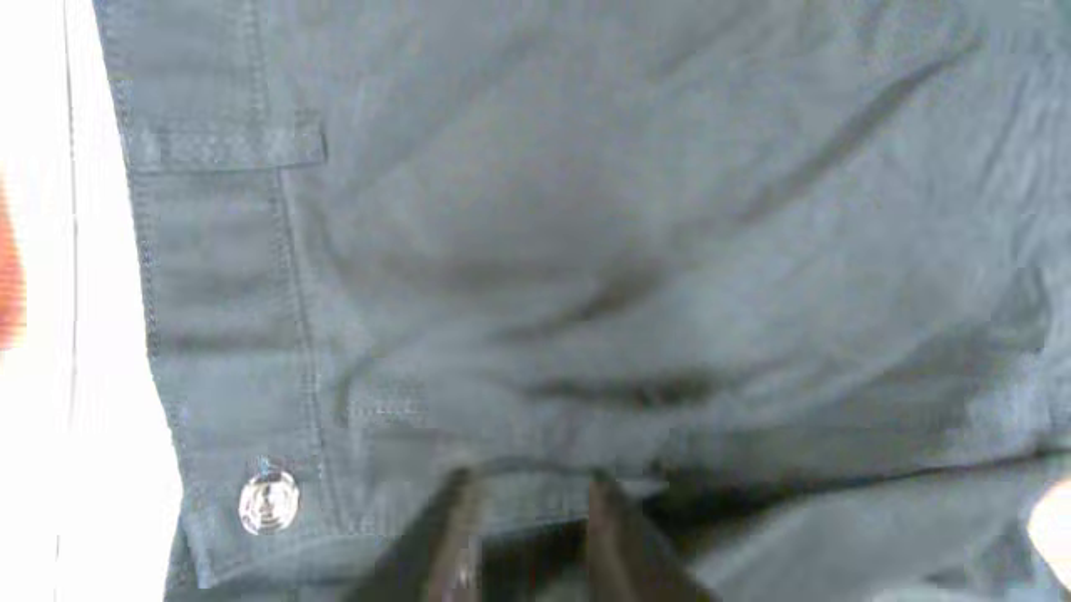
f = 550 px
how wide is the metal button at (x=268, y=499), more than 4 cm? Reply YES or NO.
NO
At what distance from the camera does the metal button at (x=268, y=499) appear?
16.9 cm
